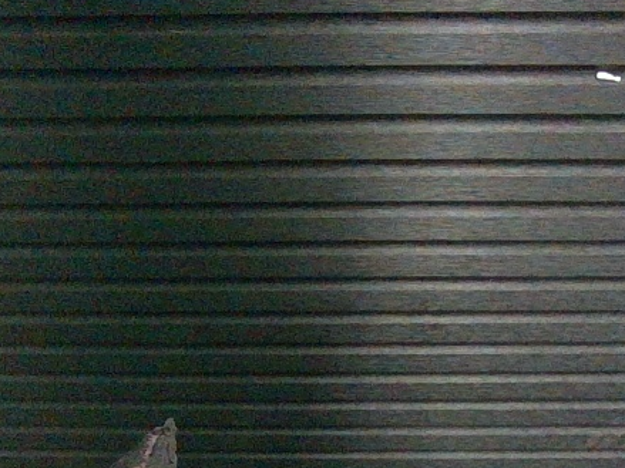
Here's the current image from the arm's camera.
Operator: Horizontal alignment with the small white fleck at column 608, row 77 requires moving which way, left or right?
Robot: Right.
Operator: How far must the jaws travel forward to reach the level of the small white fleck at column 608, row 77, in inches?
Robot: 8.7 inches.
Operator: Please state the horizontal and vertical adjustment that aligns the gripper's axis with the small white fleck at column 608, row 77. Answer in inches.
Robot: 4.4 inches to the right and 1.2 inches up.
